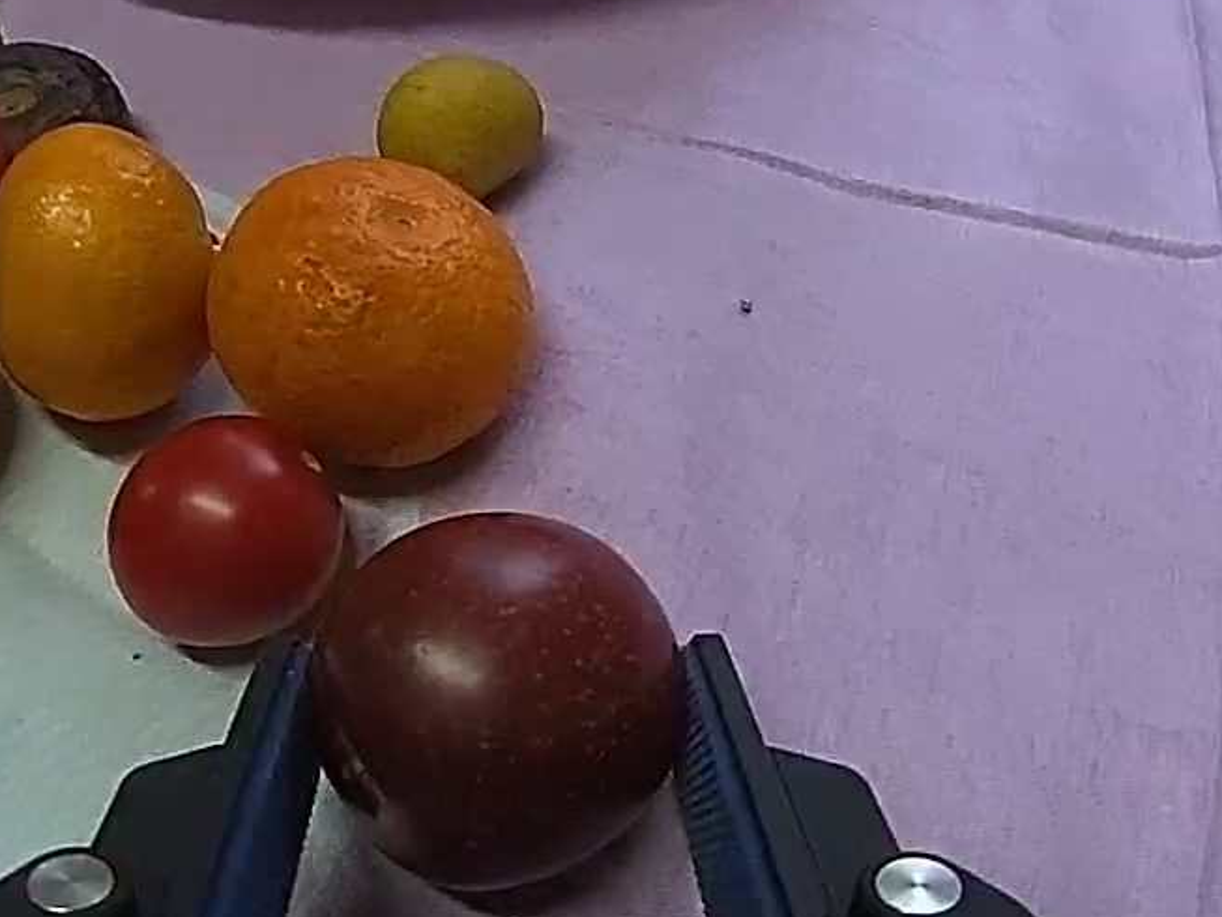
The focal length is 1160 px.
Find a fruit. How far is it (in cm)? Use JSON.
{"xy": [373, 305], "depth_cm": 14.2}
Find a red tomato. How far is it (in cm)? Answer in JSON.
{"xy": [227, 524], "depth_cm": 13.2}
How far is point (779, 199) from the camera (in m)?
0.192
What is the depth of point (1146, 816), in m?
0.119
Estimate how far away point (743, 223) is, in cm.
18.9
